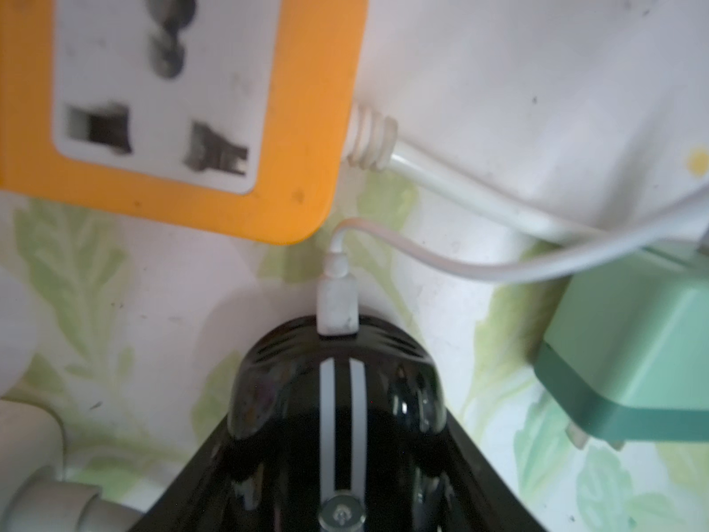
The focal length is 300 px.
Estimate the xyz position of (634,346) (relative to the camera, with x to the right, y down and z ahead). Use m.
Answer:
(0.067, 0.018, 0.076)

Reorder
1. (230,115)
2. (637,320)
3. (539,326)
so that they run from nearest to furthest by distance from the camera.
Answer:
(230,115), (637,320), (539,326)

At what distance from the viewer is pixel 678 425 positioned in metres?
0.08

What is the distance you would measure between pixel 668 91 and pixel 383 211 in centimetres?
8.4

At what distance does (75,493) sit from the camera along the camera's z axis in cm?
8.2

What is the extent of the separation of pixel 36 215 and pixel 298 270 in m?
0.07

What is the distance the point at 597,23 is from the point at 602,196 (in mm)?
42

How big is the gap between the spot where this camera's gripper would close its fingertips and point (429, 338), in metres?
0.04

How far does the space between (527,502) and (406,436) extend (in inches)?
3.31

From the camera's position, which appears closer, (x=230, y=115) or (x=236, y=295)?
(x=230, y=115)

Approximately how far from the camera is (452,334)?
97mm

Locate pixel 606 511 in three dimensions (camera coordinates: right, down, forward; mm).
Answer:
(98, 89, 124)

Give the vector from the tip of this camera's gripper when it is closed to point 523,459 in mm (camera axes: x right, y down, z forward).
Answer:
(66, 18, 17)

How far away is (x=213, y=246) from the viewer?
83mm

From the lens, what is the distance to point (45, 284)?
8.0 cm

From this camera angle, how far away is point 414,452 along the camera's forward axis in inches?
2.86

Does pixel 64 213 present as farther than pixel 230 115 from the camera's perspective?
Yes

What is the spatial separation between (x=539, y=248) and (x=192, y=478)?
104mm

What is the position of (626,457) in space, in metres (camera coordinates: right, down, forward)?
(0.101, 0.067, 0.119)

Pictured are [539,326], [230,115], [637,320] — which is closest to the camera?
[230,115]

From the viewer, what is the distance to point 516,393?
10.6cm

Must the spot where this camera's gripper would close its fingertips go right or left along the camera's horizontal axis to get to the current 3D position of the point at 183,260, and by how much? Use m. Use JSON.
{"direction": "left", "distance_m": 0.044}

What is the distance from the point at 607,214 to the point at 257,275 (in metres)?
0.10

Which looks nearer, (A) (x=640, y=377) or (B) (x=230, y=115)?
(B) (x=230, y=115)

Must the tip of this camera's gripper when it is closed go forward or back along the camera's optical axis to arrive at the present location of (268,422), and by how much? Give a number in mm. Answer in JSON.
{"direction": "back", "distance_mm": 25}

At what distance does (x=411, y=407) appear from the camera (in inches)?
2.88

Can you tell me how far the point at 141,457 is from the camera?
0.312 feet
